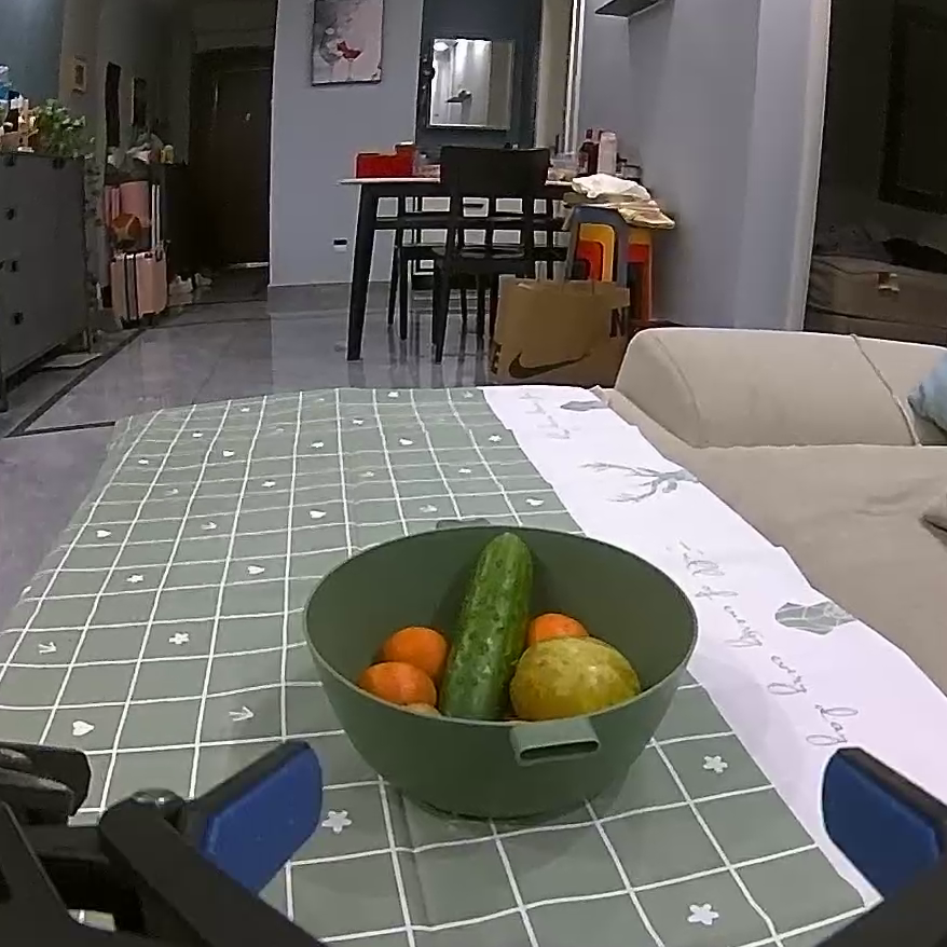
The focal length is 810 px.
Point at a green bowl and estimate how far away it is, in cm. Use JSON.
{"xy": [457, 766], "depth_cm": 32.8}
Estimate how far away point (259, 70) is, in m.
4.655
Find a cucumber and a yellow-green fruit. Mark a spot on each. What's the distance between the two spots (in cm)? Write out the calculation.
Cucumber: pixel (488, 644), depth ≈ 42.0 cm
Yellow-green fruit: pixel (565, 678), depth ≈ 38.8 cm
Gap in the image plane ≈ 4.3 cm
Depth gap = 42.0 - 38.8 = 3.2 cm
Total distance = √(gap in the image plane² + depth gap²) = √(4.3² + 3.2²) = 5.4 cm
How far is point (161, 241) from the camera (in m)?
4.200
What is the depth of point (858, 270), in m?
3.325
